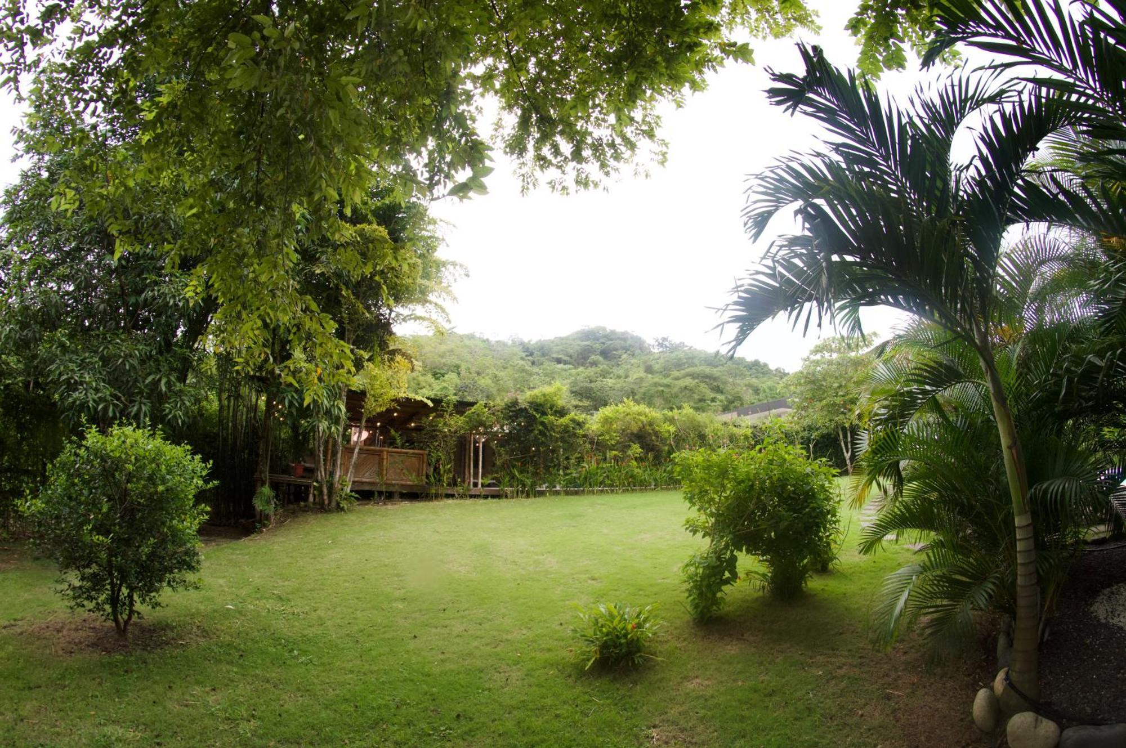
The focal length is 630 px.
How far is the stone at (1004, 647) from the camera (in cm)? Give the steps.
Opposite edges: (1005, 629), (1002, 669)
True span ≈ 22.7 cm
Span in the image = √((1005 − 1002)² + (669 − 629)²) = 40 px
Distance from the camera = focal length × true span / span in the image = 630 × 22.7 / 40 = 357.5 cm
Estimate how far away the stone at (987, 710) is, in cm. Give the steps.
Opposite edges: (986, 687), (986, 733)
True span ≈ 23.8 cm
Span in the image = 733 − 687 = 46 px
Distance from the camera = focal length × true span / span in the image = 630 × 23.8 / 46 = 326.0 cm
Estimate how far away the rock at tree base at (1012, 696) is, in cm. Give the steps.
Opposite edges: (1003, 668), (1028, 710)
True span ≈ 25.4 cm
Span in the image = √((1028 − 1003)² + (710 − 668)²) = 49 px
Distance from the camera = focal length × true span / span in the image = 630 × 25.4 / 49 = 326.6 cm
